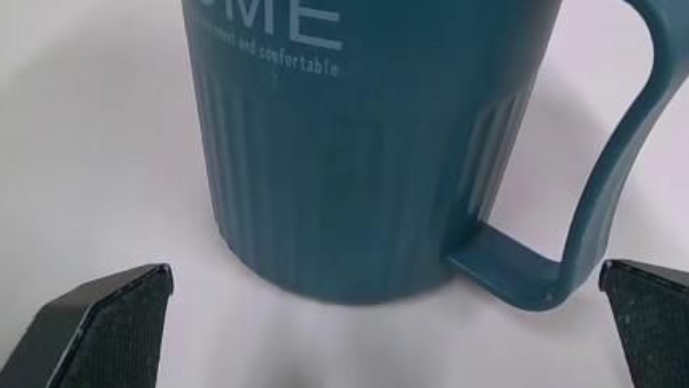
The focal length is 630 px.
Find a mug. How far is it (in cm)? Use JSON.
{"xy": [370, 8], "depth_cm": 9.5}
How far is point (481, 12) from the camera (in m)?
0.100
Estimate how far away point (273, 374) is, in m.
0.136
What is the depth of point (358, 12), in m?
0.096
